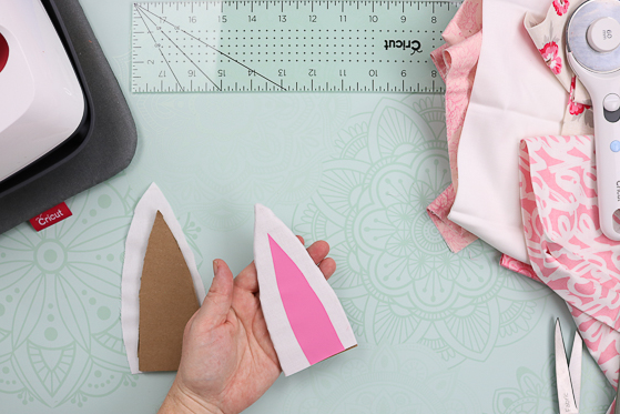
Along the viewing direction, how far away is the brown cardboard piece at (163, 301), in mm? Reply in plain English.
The brown cardboard piece at (163, 301) has a depth from the camera of 443 mm.
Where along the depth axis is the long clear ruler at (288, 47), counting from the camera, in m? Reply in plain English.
In this image, the depth of the long clear ruler at (288, 47) is roughly 0.444 m.
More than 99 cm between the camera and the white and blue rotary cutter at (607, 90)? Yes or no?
No.
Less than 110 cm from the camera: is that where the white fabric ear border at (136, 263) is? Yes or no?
Yes.
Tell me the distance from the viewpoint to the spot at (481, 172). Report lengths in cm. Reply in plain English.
Measured from the camera, the spot at (481, 172) is 42.6 cm away.
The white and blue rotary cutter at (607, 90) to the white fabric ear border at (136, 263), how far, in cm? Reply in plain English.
The white and blue rotary cutter at (607, 90) and the white fabric ear border at (136, 263) sit about 40.9 cm from each other.
